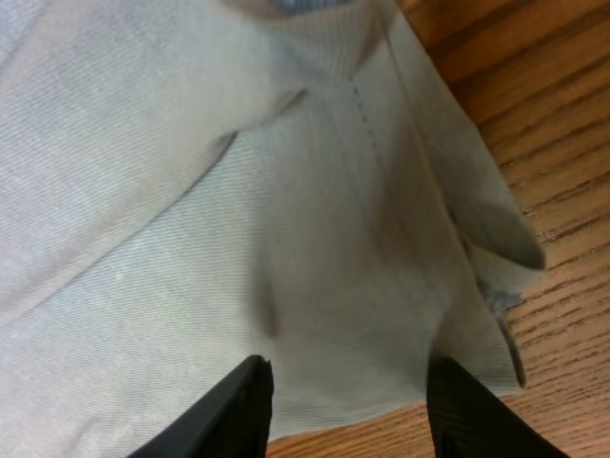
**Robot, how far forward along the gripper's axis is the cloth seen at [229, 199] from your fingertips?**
Approximately 0.020 meters.

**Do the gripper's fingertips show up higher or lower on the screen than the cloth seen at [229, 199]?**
The gripper's fingertips are lower in the photo.

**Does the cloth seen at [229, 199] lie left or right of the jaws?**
The answer is left.

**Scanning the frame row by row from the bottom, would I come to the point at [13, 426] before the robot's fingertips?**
Yes.

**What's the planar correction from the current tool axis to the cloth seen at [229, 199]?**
Move 0.028 meters left and 0.036 meters up.

